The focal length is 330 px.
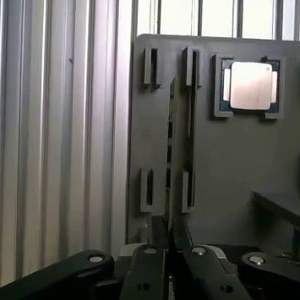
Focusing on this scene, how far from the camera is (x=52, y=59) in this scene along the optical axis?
0.995 ft

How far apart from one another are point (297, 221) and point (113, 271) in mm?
176

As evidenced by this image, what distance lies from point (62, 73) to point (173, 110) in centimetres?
10.9

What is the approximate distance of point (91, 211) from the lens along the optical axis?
314mm

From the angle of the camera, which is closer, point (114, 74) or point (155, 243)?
point (155, 243)

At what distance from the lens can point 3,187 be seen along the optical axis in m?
0.305

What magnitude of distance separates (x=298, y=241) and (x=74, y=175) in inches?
8.72

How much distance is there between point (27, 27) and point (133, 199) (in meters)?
0.190

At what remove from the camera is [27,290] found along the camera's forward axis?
0.087 meters

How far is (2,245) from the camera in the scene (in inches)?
12.13

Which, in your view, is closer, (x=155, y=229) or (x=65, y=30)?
(x=155, y=229)

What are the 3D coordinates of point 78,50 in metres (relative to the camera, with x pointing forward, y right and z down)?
(0.305, -0.067, -0.093)

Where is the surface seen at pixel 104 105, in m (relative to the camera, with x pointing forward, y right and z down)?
(0.310, -0.043, -0.041)

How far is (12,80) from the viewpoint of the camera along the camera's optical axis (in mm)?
301

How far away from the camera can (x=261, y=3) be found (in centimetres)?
31.6

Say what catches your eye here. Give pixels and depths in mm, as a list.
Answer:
- grey holder plate (240,172): 317 mm
- ram (178,138): 310 mm

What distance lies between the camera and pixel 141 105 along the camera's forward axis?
30.8cm
